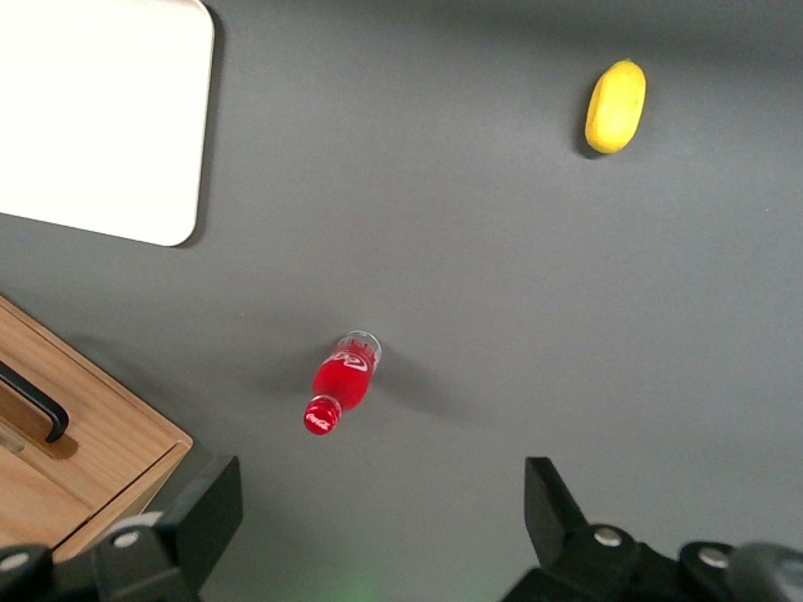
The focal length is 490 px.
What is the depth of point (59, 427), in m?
0.479
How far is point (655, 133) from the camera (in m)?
0.520
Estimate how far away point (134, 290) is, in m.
0.589
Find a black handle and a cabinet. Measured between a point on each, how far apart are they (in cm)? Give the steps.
Black handle: at (38, 400), depth ≈ 47.5 cm
Cabinet: at (88, 433), depth ≈ 52.5 cm
Offset across the image ≈ 4.9 cm
Depth offset = 52.5 - 47.5 = 5.0 cm
Straight-line distance = sqrt(offset across the image^2 + depth offset^2) = sqrt(4.9^2 + 5.0^2) = 7.0 cm
